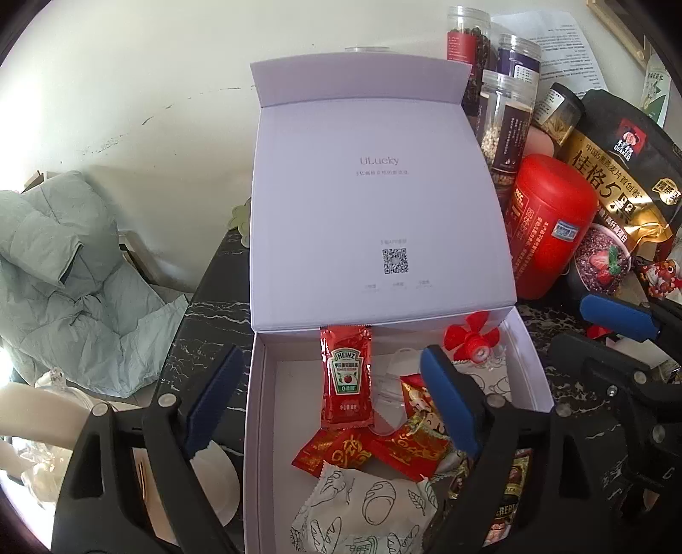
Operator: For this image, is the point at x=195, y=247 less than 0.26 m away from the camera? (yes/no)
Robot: no
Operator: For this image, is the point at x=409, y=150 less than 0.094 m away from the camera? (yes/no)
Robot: no
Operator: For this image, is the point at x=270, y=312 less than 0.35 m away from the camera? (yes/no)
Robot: yes
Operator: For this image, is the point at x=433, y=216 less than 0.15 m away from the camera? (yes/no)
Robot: no
